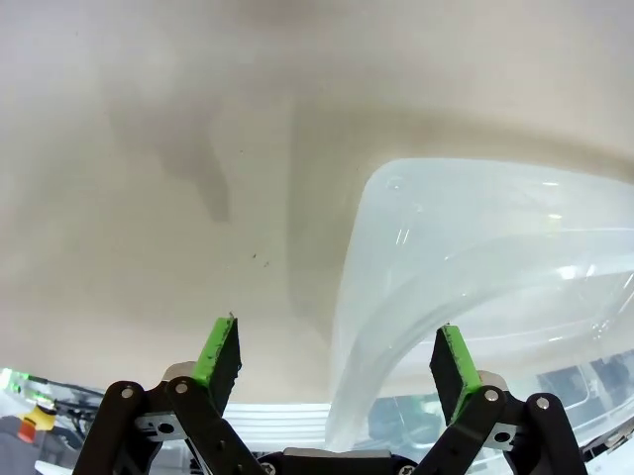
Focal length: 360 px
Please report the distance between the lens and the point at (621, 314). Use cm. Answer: Looks like 27.2 cm.
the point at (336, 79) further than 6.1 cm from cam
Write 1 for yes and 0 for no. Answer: 1
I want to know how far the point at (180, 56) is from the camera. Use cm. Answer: Maybe 11.9 cm.
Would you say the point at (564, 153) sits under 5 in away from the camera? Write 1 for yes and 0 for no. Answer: 0
